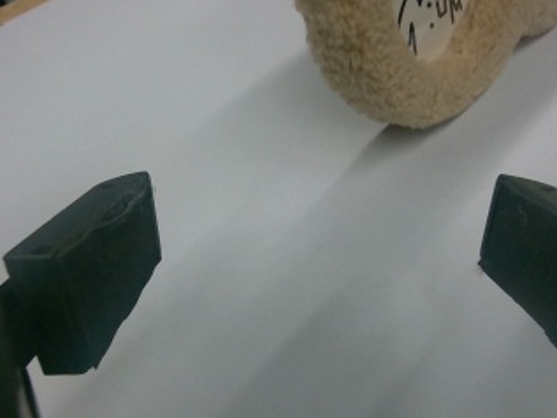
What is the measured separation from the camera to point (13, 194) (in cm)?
20.0

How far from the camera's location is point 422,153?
0.553 feet

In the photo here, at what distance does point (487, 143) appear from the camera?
0.542 feet

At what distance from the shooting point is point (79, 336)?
7.0 cm

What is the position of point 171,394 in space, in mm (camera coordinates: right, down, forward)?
(-36, 62, 128)

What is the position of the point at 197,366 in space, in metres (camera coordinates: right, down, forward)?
(-0.028, 0.054, 0.132)

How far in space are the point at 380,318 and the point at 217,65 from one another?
182 mm

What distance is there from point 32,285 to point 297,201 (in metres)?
0.113

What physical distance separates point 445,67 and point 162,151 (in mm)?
141

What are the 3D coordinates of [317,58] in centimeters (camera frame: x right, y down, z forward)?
(1.4, -5.5, 13.9)

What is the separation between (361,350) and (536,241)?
6.8 cm

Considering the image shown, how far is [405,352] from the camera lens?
12.2 centimetres

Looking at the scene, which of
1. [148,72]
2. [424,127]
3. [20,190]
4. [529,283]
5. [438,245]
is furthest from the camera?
[148,72]

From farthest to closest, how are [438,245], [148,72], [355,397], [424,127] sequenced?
1. [148,72]
2. [424,127]
3. [438,245]
4. [355,397]

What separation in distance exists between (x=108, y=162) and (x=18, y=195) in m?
0.047

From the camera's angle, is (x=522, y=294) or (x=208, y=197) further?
(x=208, y=197)

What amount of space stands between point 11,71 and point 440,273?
310 millimetres

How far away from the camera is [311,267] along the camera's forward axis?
0.146 m

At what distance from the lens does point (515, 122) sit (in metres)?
0.170

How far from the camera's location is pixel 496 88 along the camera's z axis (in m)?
0.184

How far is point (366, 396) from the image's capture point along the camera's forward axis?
11.7 centimetres

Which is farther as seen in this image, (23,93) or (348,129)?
(23,93)

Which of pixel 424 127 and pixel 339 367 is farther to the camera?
pixel 424 127
